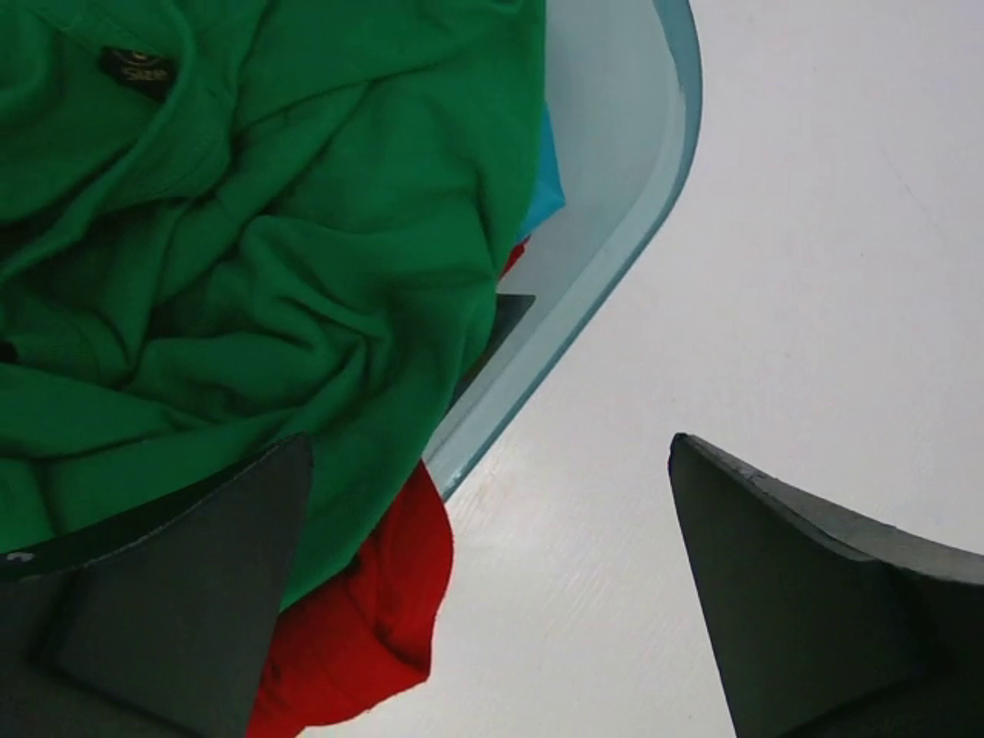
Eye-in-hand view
camera depth of the green cloth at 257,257 (inches) ... 7
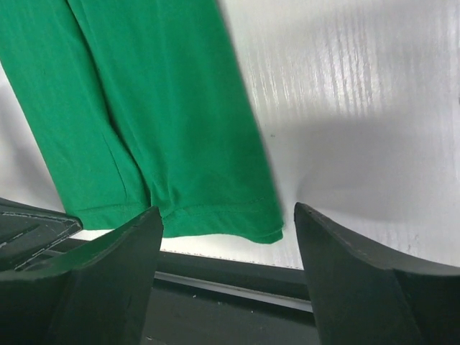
camera depth of the green cloth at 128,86 (inches) ... 7
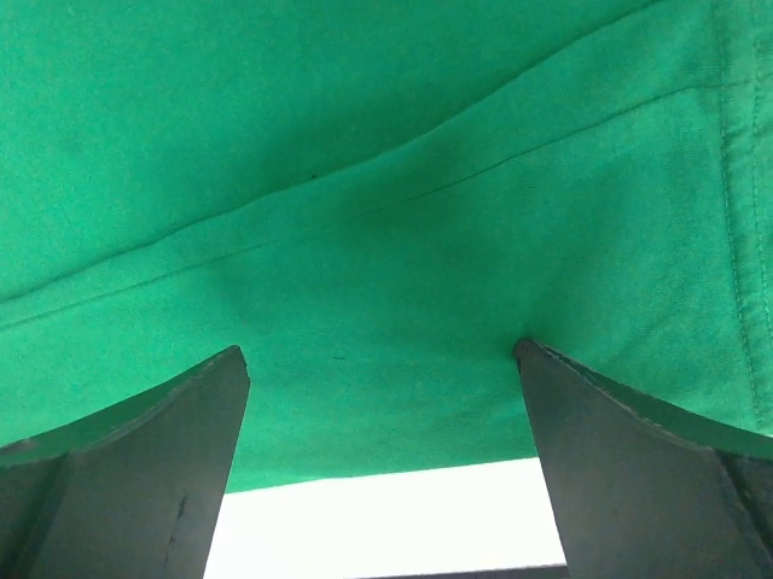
camera depth of the green cloth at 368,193 (inches) ... 6
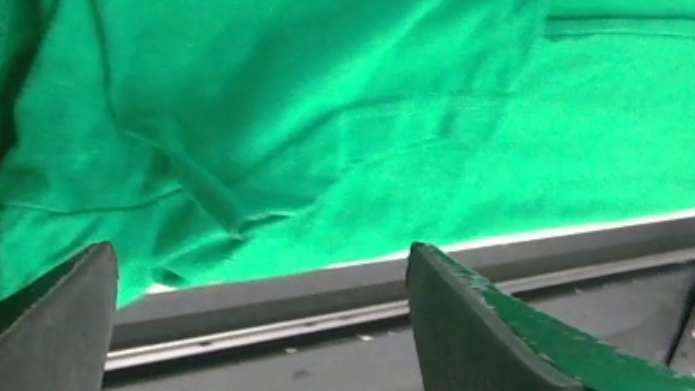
camera depth of the green cloth at 354,7 (inches) ... 9
